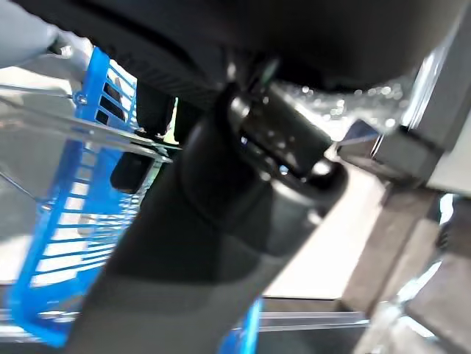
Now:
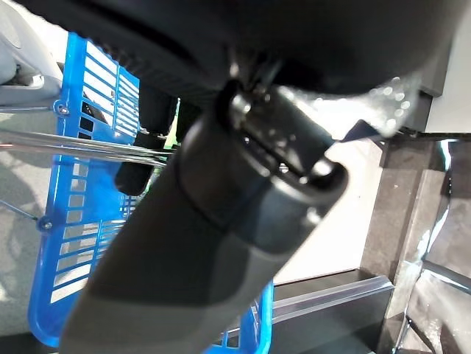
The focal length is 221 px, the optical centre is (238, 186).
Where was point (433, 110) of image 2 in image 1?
[439, 165]
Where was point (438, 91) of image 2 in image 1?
[449, 146]
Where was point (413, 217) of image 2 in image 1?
[401, 261]
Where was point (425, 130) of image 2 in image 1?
[429, 182]
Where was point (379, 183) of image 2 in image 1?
[375, 221]
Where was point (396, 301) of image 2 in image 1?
[366, 340]
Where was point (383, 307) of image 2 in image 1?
[352, 343]
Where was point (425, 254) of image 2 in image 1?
[408, 300]
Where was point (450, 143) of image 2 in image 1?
[454, 197]
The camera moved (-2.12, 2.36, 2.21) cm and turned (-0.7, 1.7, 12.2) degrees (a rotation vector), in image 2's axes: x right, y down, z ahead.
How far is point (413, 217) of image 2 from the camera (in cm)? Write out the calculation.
Match in image 1: (401, 261)
Lens distortion: small
Without the rotation = (401, 261) rotated by (0.7, -1.7, -12.2) degrees = (402, 222)
Shift in x = 402 - 413 = -11 px
Pixels from centre = 402 - 238 = 164 px
Depth = (focal length * move right - pixels from centre * move ahead) / shift = (221 * (-2.12) - 164 * 2.21) / (-11) = (-468.52 - 362.44) / (-11) = -830.96 / (-11) = 75.5 cm
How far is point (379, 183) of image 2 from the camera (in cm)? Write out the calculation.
Match in image 1: (375, 221)
Lens distortion: small
Without the rotation = (375, 221) rotated by (0.7, -1.7, -12.2) degrees = (370, 189)
Shift in x = 370 - 379 = -9 px, too small to triangulate
Depth by eye: about 86.1 cm
